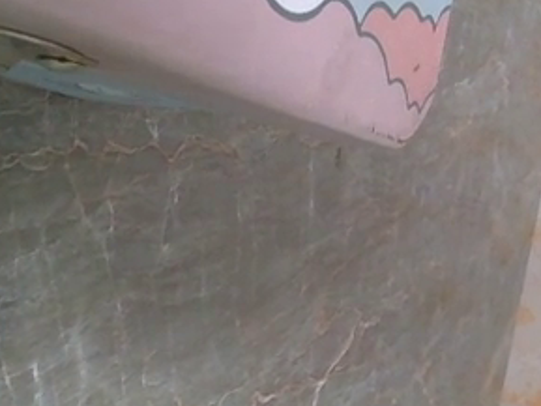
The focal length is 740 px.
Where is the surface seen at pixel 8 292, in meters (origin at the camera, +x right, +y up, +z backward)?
(-0.055, -0.019, -0.152)

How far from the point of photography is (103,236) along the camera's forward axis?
17.4 centimetres

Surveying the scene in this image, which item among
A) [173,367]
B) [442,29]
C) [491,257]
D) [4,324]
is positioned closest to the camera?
[442,29]

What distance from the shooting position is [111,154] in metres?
0.172

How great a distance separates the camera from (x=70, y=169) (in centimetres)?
16.2

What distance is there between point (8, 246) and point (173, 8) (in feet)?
0.313

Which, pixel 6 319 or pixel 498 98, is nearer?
pixel 6 319

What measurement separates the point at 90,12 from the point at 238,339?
0.181 metres

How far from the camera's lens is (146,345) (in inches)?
7.65

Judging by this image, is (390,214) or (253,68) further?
(390,214)

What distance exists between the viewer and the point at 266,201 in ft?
0.767

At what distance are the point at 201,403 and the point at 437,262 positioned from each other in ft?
0.657

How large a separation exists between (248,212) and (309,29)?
0.445ft

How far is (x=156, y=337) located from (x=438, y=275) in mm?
231

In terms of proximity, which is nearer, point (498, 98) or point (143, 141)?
point (143, 141)

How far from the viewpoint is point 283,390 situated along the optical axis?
265 millimetres

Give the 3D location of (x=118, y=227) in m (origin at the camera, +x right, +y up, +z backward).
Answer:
(-0.037, -0.006, -0.178)

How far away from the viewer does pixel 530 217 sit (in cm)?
55.5

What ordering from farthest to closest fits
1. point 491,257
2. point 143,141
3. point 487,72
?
point 491,257, point 487,72, point 143,141

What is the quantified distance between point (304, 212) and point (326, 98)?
15.8 cm

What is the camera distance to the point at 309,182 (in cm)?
25.7

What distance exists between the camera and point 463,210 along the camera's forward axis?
0.412 meters

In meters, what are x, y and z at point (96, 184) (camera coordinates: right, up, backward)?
(-0.041, 0.004, -0.170)
